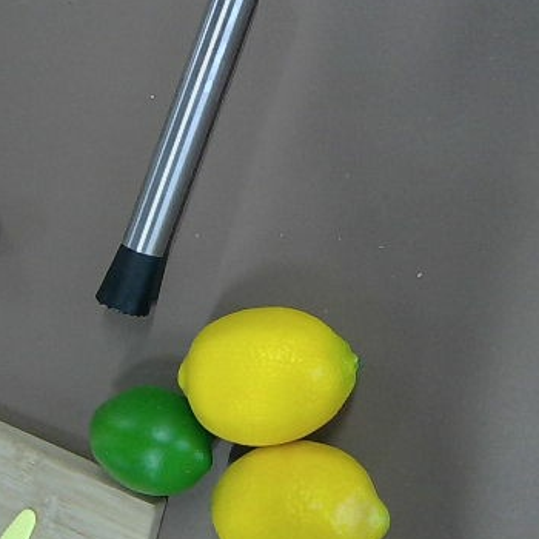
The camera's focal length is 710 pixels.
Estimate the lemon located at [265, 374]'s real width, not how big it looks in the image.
8.1 cm

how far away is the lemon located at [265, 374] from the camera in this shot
33.8 cm

